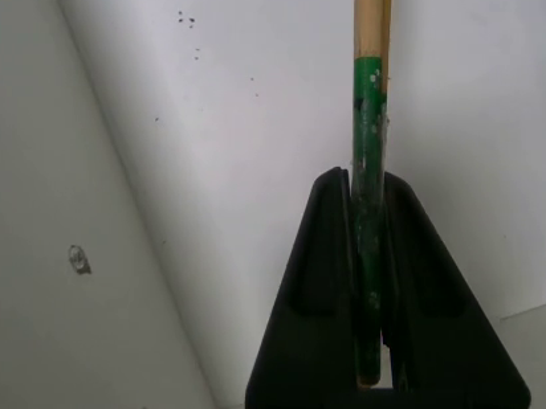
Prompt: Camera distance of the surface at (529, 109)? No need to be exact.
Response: About 19 cm

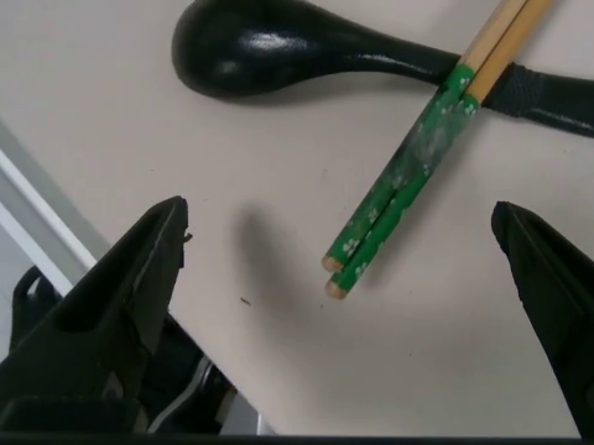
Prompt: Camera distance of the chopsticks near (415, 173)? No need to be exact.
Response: About 13 cm

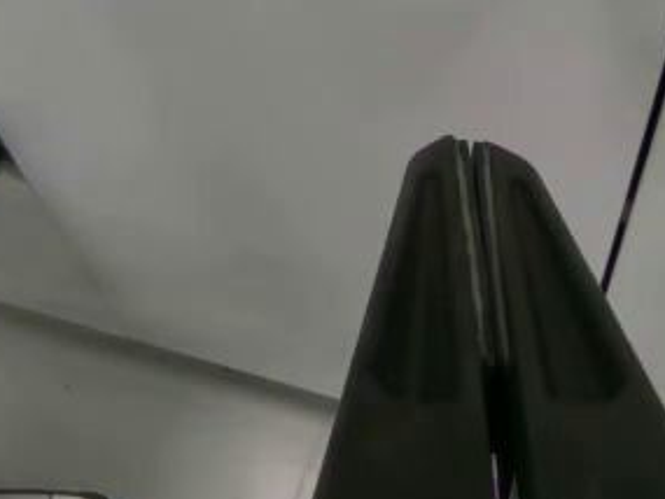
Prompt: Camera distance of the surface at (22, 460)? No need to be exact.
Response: About 74 cm

